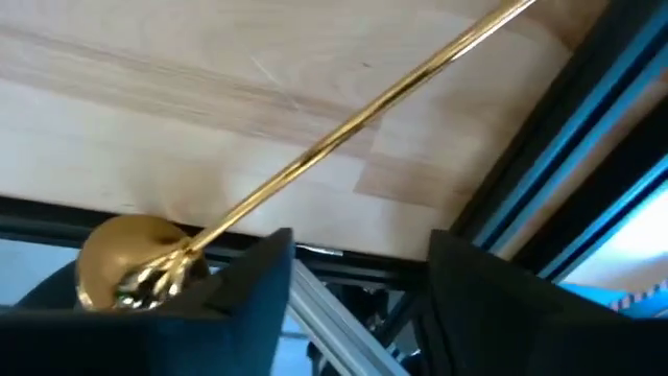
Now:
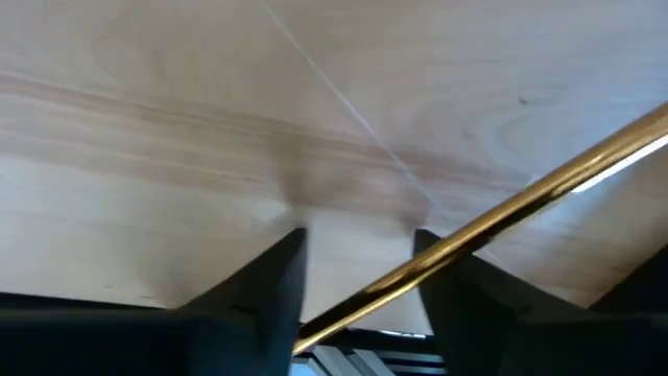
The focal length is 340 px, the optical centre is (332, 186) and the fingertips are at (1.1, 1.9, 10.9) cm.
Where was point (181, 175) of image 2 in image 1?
[153, 107]
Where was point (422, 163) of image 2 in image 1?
[309, 105]
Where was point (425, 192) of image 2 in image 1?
[313, 125]
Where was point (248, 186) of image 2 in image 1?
[198, 117]
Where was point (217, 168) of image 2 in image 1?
[176, 103]
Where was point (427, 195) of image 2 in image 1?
[315, 127]
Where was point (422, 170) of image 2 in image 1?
[310, 110]
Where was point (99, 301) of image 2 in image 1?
[95, 207]
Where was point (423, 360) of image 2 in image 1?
[349, 272]
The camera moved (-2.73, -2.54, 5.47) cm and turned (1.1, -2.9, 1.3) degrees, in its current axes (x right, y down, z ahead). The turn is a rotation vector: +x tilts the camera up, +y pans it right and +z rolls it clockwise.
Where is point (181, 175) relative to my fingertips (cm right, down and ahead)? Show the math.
Same point in image 1: (153, 107)
Lens distortion: small
Without the rotation = (153, 107) rotated by (-1.1, 2.9, -1.3) degrees = (173, 119)
Parallax in y = 119 − 175 = -56 px
Pixels from centre = 119 − 186 = -67 px
Depth = (focal length × move down − pixels from centre × move ahead) / parallax = (340 × (-2.54) − (-67) × 5.47) / (-56) = (-863.6 − (-366.49)) / (-56) = -497.11 / (-56) = 8.9 cm
Right of the camera = (x − centre x) × depth / focal length = (181 − 332) × 8.9 / 340 = -4.0 cm
Down from the camera = (y − centre y) × depth / focal length = (175 − 186) × 8.9 / 340 = -0.3 cm
Offset = (right, down, depth) − fingertips = (-4.0, -0.3, 8.9) − (1.1, 1.9, 10.9) = (-5.1, -2.2, -2.0) cm
If I closed now, would that point be between the fingertips? no
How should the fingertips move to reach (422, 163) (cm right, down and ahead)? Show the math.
Same point in image 1: (309, 105)
Lens distortion: small
Without the rotation = (309, 105) rotated by (-1.1, 2.9, -1.3) degrees = (325, 112)
Parallax in x = 325 − 422 = -97 px
Pixels from centre = 325 − 332 = -7 px
Depth = (focal length × move right − pixels from centre × move ahead) / parallax = (340 × (-2.73) − (-7) × 5.47) / (-97) = (-928.2 − (-38.29)) / (-97) = -889.91 / (-97) = 9.2 cm
Right of the camera = (x − centre x) × depth / focal length = (422 − 332) × 9.2 / 340 = 2.4 cm
Down from the camera = (y − centre y) × depth / focal length = (163 − 186) × 9.2 / 340 = -0.6 cm
Offset = (right, down, depth) − fingertips = (2.4, -0.6, 9.2) − (1.1, 1.9, 10.9) = (1.3, -2.5, -1.7) cm
If I closed now, would that point be between the fingertips? no
